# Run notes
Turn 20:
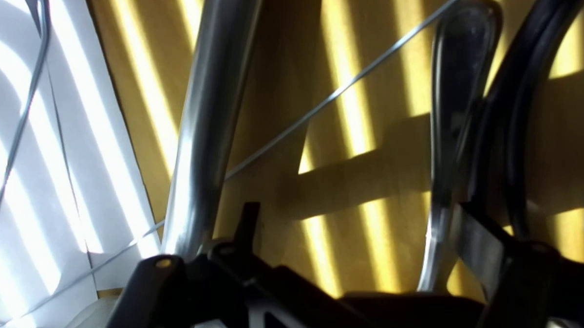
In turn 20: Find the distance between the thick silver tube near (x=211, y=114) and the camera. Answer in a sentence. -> It's 5 inches away.
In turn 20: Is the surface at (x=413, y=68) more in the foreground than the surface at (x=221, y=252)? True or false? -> False.
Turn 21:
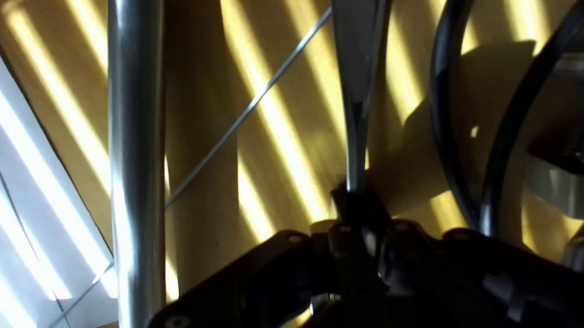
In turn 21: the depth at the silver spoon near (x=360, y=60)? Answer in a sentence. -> The silver spoon near (x=360, y=60) sits about 6 inches away.
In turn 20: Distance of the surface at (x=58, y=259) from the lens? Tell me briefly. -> 7 inches or so.
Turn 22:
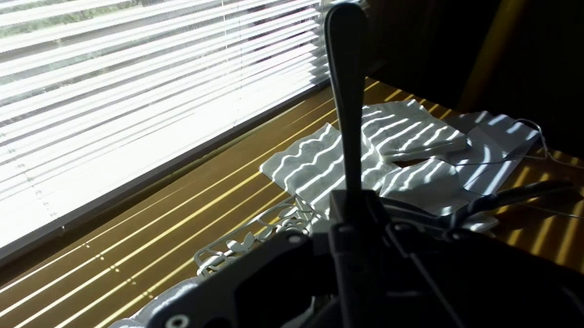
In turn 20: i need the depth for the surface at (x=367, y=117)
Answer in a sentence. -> I'd say 6 inches.
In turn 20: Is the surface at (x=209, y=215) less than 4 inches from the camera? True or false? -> False.
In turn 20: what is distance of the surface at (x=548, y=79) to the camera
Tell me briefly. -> Depth: 6 inches.
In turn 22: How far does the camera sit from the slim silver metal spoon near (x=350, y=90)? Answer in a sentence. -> The camera is 6 inches from the slim silver metal spoon near (x=350, y=90).
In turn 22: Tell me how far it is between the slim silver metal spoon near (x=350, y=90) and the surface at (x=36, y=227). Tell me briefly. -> About 19 inches apart.
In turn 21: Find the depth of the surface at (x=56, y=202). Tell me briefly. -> About 7 inches.
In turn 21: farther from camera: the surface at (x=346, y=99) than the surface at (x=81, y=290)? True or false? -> False.
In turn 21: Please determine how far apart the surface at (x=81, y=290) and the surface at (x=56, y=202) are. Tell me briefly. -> About 2 inches apart.
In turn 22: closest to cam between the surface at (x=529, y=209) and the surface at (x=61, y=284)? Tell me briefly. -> the surface at (x=61, y=284)
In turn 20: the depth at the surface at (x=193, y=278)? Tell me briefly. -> About 4 inches from the camera.
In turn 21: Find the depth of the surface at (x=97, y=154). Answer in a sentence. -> Its depth is about 7 inches.
